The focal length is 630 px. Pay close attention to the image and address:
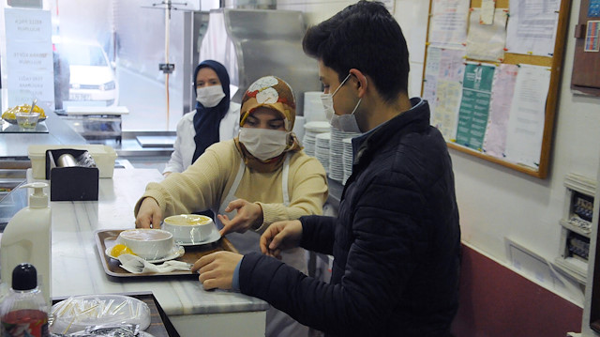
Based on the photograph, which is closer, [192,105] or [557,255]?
[557,255]

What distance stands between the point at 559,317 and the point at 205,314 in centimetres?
129

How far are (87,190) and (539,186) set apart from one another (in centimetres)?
169

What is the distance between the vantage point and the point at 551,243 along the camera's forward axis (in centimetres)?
224

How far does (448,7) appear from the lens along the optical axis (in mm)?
2922

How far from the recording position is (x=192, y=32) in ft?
20.2

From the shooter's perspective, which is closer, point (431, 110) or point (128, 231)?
point (128, 231)

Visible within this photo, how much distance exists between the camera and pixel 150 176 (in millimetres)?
2953

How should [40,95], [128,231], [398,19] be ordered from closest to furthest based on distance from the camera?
[128,231] < [398,19] < [40,95]

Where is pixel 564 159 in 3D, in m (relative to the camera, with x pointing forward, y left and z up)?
(2.18, -0.92, 0.03)

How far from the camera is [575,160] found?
2127mm

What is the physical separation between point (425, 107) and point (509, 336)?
53.8 inches

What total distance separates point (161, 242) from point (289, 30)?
3347mm

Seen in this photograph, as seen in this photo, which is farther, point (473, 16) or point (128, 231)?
point (473, 16)

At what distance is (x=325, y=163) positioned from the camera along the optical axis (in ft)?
12.4

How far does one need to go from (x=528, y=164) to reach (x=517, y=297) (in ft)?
1.65

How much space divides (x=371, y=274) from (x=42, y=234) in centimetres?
69

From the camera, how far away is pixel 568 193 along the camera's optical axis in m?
2.15

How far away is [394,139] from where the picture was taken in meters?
1.39

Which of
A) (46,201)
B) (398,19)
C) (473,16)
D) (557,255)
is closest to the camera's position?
(46,201)

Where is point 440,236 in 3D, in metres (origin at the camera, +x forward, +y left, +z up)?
(1.35, -0.30, -0.15)

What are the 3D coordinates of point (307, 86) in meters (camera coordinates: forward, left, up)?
(4.59, -0.06, 0.60)

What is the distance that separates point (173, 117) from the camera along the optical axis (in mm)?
6254
